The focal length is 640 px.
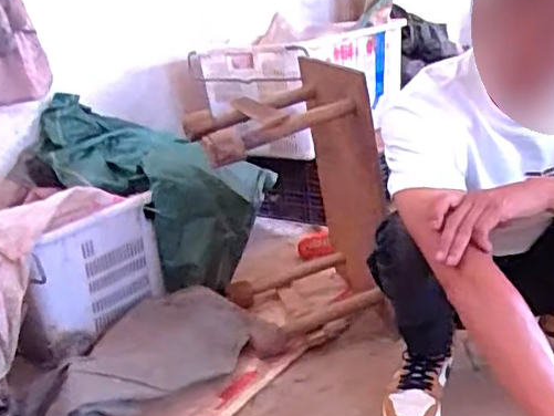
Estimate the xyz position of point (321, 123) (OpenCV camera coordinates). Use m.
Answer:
(0.091, -0.174, 1.319)

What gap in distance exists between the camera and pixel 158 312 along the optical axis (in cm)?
137.5

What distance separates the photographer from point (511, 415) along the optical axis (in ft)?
3.61

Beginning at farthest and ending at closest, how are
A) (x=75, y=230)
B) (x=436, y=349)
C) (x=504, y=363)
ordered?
(x=75, y=230) → (x=436, y=349) → (x=504, y=363)

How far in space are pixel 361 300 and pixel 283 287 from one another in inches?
8.55

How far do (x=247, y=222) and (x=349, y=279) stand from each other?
30.1 cm

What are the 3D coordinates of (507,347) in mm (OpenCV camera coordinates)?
(272, 165, 757)

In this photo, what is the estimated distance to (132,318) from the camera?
133.2 cm

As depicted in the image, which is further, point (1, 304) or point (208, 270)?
point (208, 270)

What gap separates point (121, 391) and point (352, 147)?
64.9 cm

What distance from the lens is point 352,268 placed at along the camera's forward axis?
1612 mm

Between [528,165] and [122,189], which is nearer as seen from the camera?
[528,165]

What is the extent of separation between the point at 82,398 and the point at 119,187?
516 millimetres

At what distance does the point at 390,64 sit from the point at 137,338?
119.3 centimetres

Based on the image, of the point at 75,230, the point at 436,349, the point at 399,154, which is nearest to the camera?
the point at 399,154

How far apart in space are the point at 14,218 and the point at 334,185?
0.69 m

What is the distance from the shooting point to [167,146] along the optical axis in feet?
5.24

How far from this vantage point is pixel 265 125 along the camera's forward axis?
50.09 inches

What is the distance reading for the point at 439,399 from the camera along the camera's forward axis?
1138mm

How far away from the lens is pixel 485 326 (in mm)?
782

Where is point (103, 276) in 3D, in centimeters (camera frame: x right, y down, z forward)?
(-36.4, 14.2, 134.4)

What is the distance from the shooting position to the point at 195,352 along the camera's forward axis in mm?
1305

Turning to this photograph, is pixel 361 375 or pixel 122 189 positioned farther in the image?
pixel 122 189
